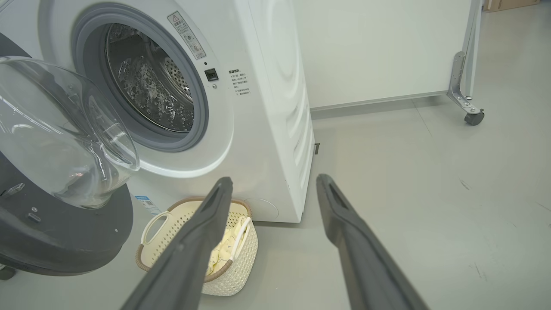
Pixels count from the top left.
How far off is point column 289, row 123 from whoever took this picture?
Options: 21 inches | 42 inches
21 inches
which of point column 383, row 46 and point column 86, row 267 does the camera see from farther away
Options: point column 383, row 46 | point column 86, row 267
point column 383, row 46
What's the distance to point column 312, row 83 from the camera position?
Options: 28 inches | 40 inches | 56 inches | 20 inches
40 inches
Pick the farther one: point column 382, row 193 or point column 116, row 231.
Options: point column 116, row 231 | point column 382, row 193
point column 382, row 193
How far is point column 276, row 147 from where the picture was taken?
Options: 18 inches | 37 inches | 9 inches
18 inches
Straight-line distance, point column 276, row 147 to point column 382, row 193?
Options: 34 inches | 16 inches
16 inches
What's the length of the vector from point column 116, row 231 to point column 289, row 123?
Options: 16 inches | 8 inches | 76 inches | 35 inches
16 inches
